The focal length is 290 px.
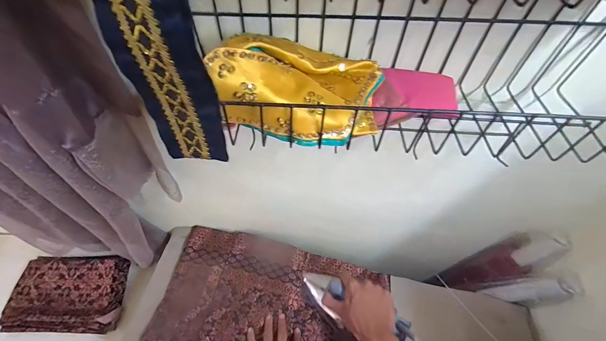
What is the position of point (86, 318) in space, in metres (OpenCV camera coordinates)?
(-0.521, 0.355, 0.662)

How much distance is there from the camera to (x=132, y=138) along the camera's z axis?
431mm

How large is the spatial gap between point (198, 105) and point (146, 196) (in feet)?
1.960

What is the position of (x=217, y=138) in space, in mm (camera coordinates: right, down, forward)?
(-69, -26, 227)

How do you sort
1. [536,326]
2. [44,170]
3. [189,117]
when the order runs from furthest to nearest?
[536,326] > [44,170] > [189,117]

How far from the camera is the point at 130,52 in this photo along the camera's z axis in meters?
0.169

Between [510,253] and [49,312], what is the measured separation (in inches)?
42.75

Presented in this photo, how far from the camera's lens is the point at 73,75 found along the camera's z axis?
32.7 centimetres

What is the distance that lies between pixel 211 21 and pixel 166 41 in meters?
0.150

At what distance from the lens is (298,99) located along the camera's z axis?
0.243 metres

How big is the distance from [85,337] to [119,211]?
0.466m

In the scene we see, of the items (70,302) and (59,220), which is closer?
(59,220)

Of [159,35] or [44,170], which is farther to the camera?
[44,170]

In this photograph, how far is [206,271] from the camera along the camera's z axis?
0.637m

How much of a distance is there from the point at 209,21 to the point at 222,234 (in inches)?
20.43

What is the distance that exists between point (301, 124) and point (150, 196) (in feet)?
2.005

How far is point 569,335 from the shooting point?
1.827 ft

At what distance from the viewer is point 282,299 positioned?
0.613m

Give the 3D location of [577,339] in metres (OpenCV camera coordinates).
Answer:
(0.501, 0.309, 0.544)

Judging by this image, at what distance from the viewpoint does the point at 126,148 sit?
0.428 metres

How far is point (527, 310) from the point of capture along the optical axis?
63.6cm

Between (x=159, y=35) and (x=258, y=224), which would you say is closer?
(x=159, y=35)

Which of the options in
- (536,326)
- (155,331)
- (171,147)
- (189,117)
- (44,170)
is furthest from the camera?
(536,326)
